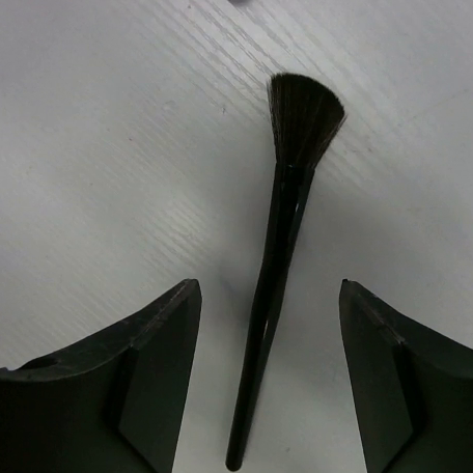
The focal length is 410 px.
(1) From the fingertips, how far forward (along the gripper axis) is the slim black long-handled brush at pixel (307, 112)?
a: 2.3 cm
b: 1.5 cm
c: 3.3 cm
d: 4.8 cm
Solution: d
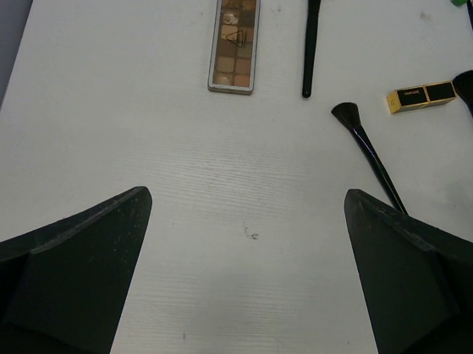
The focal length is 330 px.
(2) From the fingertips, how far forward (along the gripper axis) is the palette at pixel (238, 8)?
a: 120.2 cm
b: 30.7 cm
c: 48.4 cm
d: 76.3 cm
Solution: b
